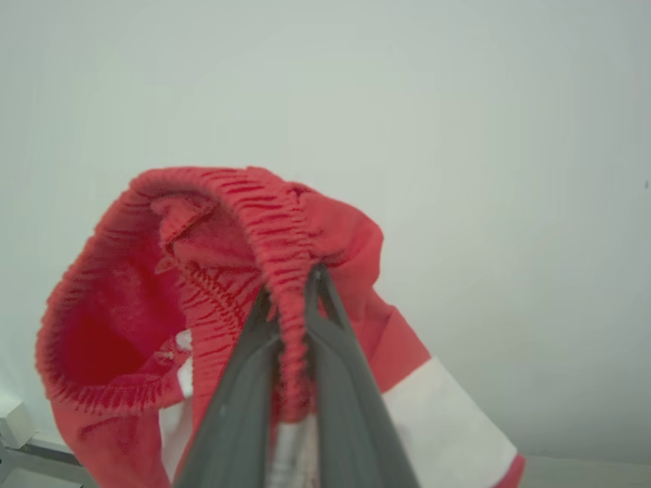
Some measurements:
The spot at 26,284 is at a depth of 57 centimetres.
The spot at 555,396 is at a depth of 47 centimetres.
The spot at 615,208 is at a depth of 39 centimetres.
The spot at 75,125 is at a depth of 47 centimetres.
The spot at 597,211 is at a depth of 40 centimetres.
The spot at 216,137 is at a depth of 44 centimetres.
